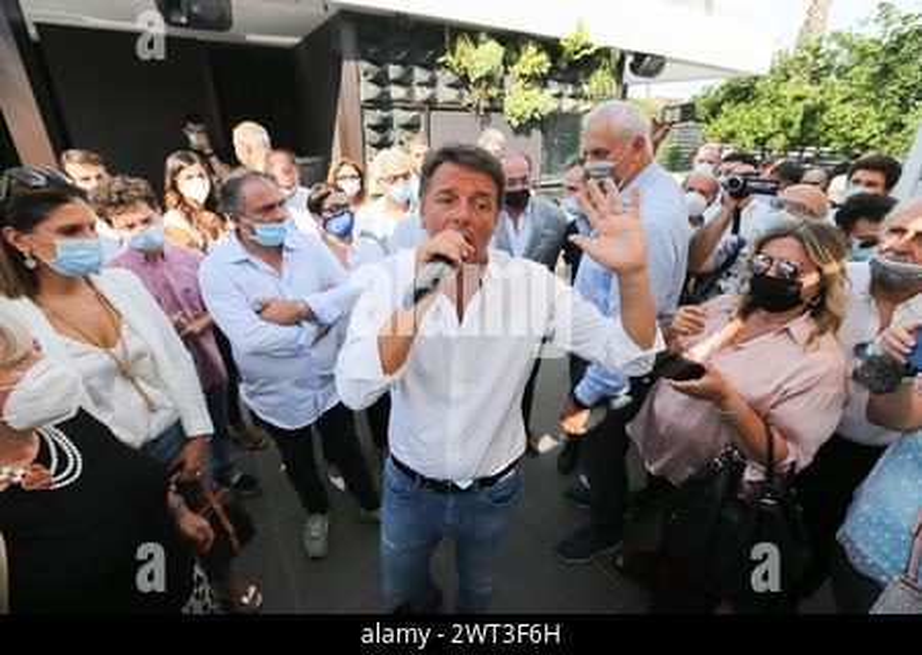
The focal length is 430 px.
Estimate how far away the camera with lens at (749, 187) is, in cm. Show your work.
Edges: (722, 186), (778, 185)
Actual size ≈ 32.5 cm
Apparent size = √((778 - 722)² + (186 - 185)²) = 56 px
Depth = focal length × actual size / apparent size = 430 × 32.5 / 56 = 249.6 cm
